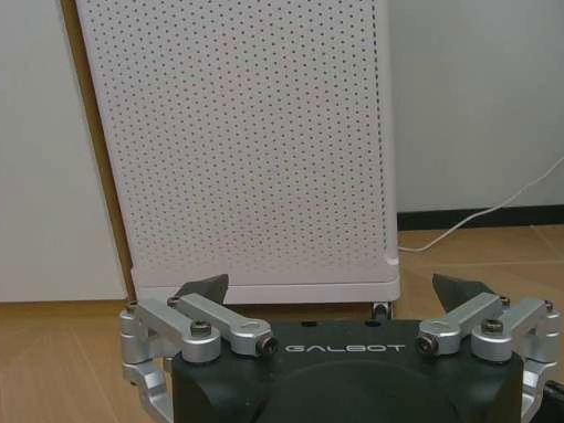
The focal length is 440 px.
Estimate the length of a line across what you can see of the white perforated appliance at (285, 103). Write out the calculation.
Real size ≈ 53.6 cm
Opposite edges: (100, 111), (390, 99)
Size in the image = √((390 − 100)² + (111 − 99)²) = 290 px
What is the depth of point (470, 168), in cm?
125.6
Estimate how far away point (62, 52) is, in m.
0.778
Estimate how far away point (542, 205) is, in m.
1.259
